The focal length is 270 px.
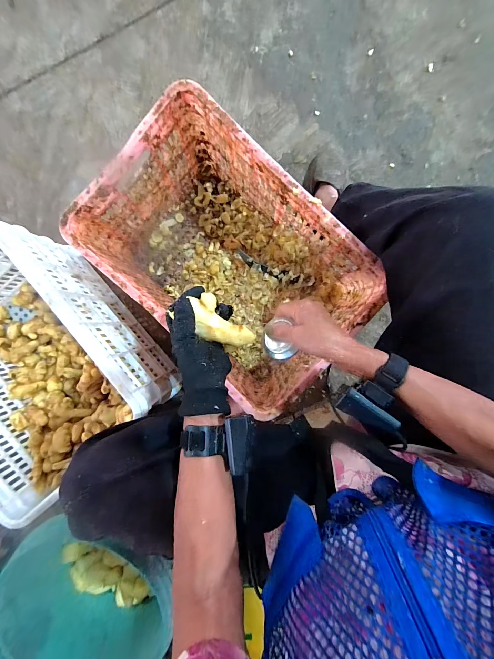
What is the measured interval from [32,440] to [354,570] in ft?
2.18

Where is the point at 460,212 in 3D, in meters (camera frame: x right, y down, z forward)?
(0.242, -0.133, 0.312)

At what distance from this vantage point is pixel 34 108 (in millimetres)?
749

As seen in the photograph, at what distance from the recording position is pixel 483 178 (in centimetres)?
72.8

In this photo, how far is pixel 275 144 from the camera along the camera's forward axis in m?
0.73

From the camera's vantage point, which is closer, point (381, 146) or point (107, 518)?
point (107, 518)

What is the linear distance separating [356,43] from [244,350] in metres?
0.85

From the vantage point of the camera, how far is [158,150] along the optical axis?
52.7 centimetres

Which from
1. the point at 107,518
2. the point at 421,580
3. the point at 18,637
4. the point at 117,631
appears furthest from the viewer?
the point at 117,631

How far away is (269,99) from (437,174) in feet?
1.58

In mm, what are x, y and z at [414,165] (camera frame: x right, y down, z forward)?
(441, -431, 722)

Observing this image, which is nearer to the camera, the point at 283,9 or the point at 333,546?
the point at 333,546

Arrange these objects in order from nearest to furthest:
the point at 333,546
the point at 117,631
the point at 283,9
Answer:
the point at 333,546 < the point at 117,631 < the point at 283,9

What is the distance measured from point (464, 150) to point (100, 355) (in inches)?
39.48

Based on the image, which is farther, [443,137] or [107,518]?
[443,137]

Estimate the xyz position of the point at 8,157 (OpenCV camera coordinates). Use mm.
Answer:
(-664, -478, 758)

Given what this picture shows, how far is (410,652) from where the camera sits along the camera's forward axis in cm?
16.8

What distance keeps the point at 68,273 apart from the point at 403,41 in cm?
102.6

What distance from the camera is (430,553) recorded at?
0.21m

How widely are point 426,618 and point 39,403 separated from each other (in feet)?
2.56

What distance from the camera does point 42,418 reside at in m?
0.63

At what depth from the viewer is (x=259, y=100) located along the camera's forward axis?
727 mm

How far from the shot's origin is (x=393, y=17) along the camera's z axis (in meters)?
0.71
